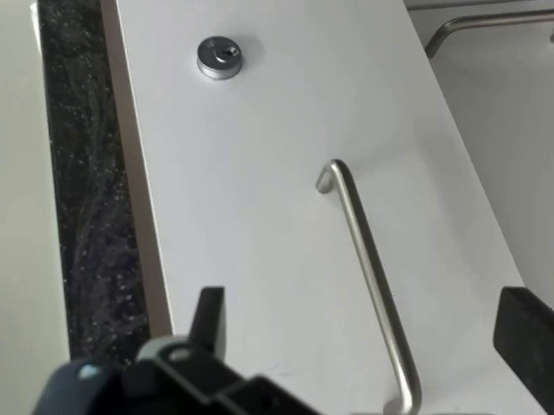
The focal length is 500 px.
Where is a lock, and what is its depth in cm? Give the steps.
Pixel: (219, 57)
Edge pixels: (196, 58), (242, 58)
Apparent size = 242 − 196 = 46 px
Actual size ≈ 2.2 cm
Distance = focal length × actual size / apparent size = 500 × 2.2 / 46 = 23.9 cm
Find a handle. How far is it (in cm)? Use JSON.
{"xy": [374, 274], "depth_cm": 18.6}
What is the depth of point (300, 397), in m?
0.20
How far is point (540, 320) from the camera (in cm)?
13.4
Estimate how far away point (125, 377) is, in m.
0.11
